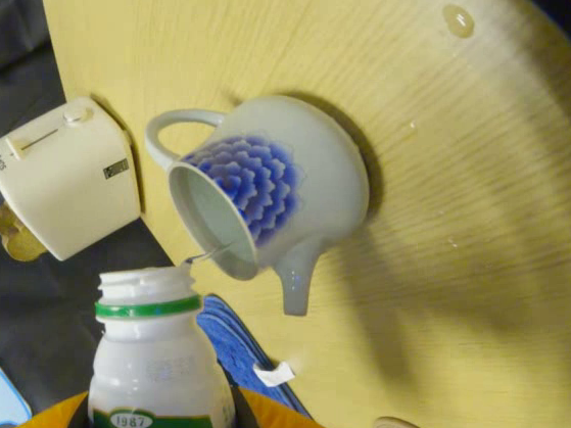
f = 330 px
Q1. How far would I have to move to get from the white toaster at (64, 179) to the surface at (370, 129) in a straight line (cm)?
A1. 28.6

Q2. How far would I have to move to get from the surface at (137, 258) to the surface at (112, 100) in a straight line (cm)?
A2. 30.7

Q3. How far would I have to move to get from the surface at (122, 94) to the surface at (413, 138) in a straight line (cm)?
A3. 27.6

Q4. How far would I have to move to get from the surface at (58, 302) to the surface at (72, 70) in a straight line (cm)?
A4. 41.5

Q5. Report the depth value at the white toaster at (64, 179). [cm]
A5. 26.7

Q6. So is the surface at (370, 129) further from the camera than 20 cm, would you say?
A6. nope

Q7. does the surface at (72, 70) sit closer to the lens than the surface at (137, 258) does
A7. yep

